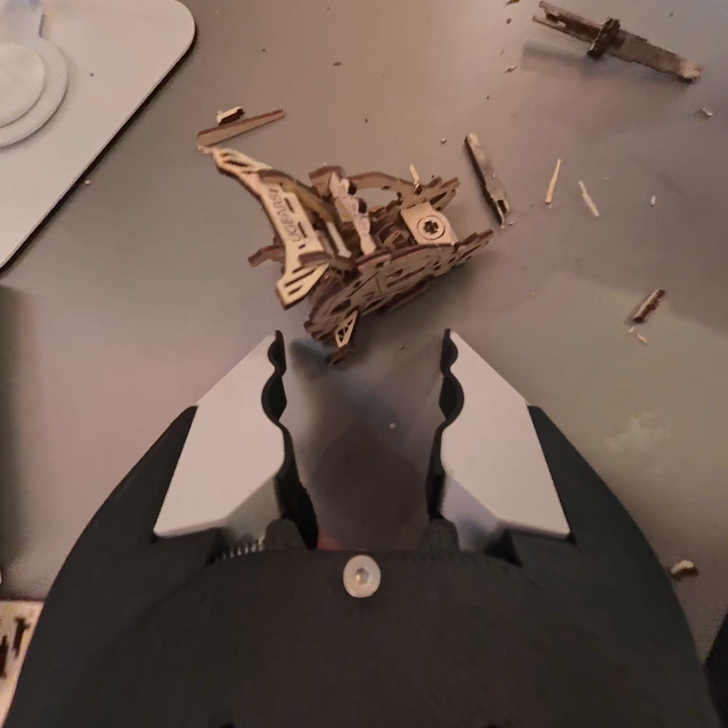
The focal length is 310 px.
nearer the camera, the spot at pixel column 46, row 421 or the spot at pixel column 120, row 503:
The spot at pixel column 120, row 503
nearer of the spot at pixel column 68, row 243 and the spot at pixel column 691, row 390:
The spot at pixel column 691, row 390
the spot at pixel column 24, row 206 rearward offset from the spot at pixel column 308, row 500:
1.6 inches
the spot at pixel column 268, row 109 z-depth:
7.3 inches
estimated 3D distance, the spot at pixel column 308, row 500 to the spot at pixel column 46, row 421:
5.8 inches
